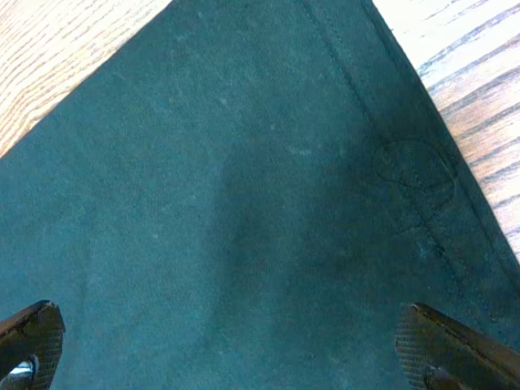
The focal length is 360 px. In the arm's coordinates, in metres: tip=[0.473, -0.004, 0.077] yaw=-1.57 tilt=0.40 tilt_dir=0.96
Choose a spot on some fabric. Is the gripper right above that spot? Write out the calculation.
Fabric: at (234, 203)
Going straight down, the gripper lands at: (286, 229)
Offset right in the image ≈ -0.027 m
Offset up in the image ≈ 0.010 m
Image right, in the arm's axes = (cos(yaw), sin(yaw)) = (cos(-1.57), sin(-1.57)) = (0.001, -1.000)
Image up, in the arm's axes = (-sin(yaw), cos(yaw)) = (1.000, 0.001)
Move = offset right × image right + offset up × image up = -0.027 × (0.001, -1.000) + 0.010 × (1.000, 0.001) = (0.010, 0.027) m
New position = tip + move = (0.473, -0.004) + (0.010, 0.027) = (0.483, 0.023) m
Length of the move = √(0.010² + 0.027²) = 0.029 m
Lined up (within 0.02 m)? 0.029 ≥ 0.02, so no
